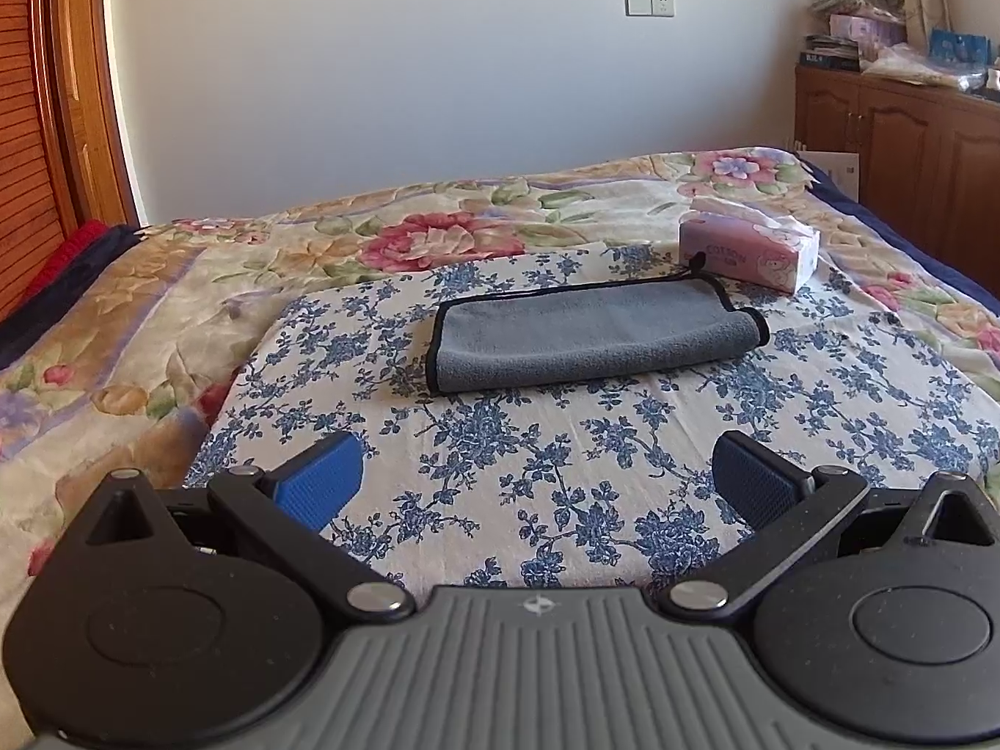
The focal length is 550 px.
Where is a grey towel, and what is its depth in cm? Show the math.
Location: (595, 337)
Endpoints: (427, 351), (759, 311)
Apparent span = √((759 - 427)² + (351 - 311)²) = 334 px
Physical span ≈ 29.9 cm
Distance from the camera = focal length · physical span / apparent span = 550 · 29.9 / 334 = 49.2 cm
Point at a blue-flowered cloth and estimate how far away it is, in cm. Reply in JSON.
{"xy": [610, 462], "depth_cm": 36.8}
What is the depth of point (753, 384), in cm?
43.6
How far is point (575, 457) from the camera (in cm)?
37.5
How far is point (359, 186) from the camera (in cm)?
182.1
